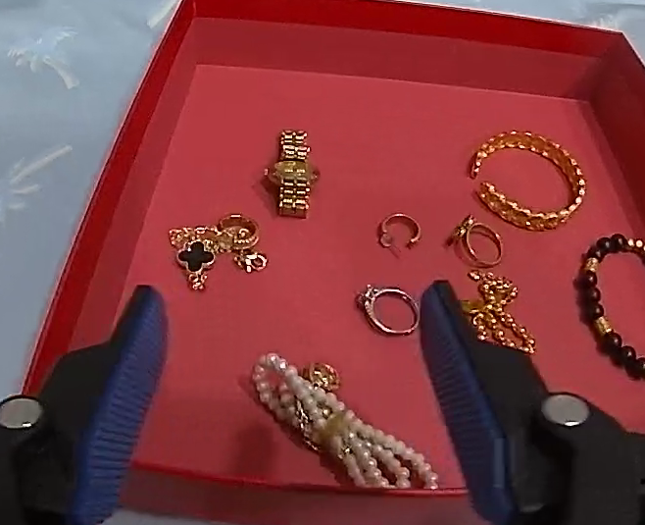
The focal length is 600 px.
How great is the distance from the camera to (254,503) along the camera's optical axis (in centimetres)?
15.0

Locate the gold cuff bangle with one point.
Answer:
[530, 180]

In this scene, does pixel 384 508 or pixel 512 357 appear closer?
pixel 512 357

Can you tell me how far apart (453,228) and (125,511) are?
173 millimetres

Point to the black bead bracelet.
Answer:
(638, 310)

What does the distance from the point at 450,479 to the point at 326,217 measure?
0.398 ft

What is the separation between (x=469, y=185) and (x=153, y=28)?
7.71 inches

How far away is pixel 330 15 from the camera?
0.959 ft

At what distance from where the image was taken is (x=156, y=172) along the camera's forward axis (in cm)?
25.6

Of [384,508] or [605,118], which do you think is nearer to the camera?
[384,508]

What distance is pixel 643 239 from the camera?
0.262 metres

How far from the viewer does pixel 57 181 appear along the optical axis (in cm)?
25.4

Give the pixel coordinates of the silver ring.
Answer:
[390,310]

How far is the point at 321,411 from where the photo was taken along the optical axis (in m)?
0.188

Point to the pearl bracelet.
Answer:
(344, 433)

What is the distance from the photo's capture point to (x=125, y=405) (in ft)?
0.309

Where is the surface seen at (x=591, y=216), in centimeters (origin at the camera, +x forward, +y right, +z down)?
(26.9, 12.9, -1.7)

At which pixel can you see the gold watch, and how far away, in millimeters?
[292,173], 252 millimeters

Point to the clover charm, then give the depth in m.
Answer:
(214,253), 0.232 m

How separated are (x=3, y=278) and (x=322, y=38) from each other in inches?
7.85

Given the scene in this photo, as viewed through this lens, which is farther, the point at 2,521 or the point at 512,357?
the point at 512,357

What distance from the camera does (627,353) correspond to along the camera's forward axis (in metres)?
0.217

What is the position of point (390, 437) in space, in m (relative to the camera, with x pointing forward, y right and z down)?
(0.187, 0.022, 0.056)
